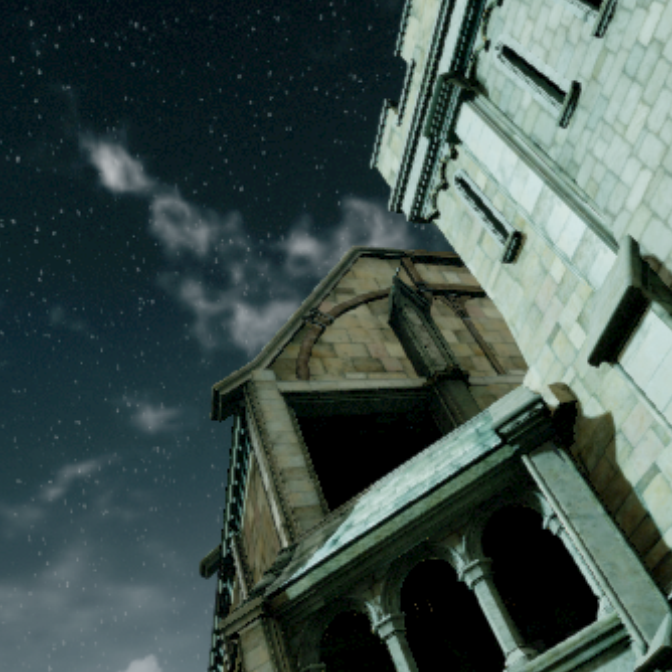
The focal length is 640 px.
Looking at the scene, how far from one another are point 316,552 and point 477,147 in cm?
652

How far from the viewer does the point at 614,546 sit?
20.3 feet

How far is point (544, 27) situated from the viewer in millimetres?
9041

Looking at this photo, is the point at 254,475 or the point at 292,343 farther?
the point at 292,343

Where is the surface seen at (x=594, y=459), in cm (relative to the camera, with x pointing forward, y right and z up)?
(738, 318, -151)

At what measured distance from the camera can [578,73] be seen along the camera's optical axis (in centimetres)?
833

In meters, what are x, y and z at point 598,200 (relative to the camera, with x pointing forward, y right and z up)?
(7.76, 3.21, 1.62)

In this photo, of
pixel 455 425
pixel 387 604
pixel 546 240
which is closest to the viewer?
pixel 387 604

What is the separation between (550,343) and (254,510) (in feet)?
27.1

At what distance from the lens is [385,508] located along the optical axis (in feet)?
29.6

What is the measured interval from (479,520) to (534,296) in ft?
10.7

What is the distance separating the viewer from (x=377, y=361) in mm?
15600

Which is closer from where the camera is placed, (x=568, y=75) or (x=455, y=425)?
(x=568, y=75)

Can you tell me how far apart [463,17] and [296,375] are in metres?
7.47

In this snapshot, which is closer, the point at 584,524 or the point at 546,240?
the point at 584,524

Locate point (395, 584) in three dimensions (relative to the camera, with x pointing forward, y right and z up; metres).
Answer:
(8.31, 0.80, -3.38)

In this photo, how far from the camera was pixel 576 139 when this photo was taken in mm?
8305

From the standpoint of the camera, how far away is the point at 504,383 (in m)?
15.3

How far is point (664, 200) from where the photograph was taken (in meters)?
6.64

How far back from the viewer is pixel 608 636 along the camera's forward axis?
6.15m

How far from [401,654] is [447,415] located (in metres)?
6.90

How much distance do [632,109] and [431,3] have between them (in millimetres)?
5539

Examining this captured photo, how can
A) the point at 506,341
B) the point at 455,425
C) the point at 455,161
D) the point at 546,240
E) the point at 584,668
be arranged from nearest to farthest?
the point at 584,668
the point at 546,240
the point at 455,161
the point at 455,425
the point at 506,341
